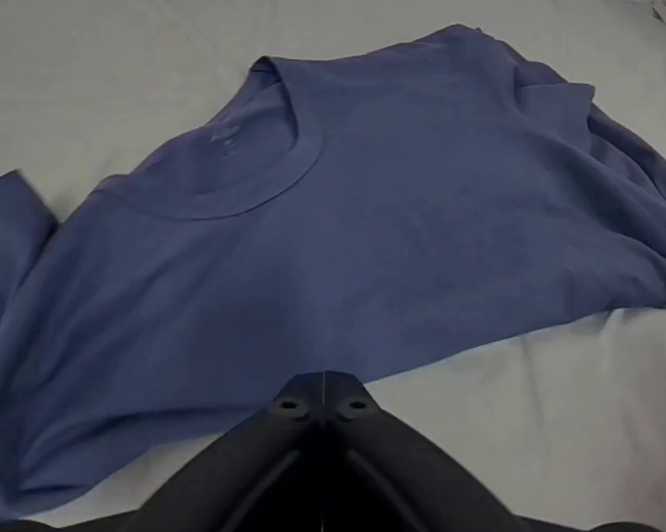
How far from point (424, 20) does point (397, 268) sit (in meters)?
0.400

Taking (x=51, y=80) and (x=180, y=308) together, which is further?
(x=51, y=80)

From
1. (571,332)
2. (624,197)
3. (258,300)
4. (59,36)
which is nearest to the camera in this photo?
(258,300)

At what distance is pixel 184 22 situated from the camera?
0.396 m

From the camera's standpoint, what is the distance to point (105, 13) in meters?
0.391

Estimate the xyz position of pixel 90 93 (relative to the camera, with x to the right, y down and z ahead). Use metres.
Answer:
(-0.202, -0.136, 0.309)

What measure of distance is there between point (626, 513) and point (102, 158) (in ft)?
1.299

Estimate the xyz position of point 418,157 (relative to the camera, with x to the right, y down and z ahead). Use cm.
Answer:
(6.3, -7.7, 30.9)

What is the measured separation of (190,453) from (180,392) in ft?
0.096

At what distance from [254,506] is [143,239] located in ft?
0.594

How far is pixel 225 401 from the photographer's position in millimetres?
191

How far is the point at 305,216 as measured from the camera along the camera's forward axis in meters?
0.260

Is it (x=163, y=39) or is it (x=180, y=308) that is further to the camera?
(x=163, y=39)

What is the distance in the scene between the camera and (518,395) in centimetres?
22.9

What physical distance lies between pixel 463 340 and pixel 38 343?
0.716 feet

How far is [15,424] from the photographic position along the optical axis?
6.35 inches

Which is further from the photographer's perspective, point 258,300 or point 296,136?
point 296,136

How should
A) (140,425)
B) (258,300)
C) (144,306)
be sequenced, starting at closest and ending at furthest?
1. (140,425)
2. (144,306)
3. (258,300)

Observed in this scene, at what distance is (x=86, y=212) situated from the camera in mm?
210

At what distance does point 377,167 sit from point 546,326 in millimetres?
152

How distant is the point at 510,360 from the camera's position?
24.1 centimetres

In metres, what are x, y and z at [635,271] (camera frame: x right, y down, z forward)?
(0.211, 0.012, 0.266)

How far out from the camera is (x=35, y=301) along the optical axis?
18.1 centimetres
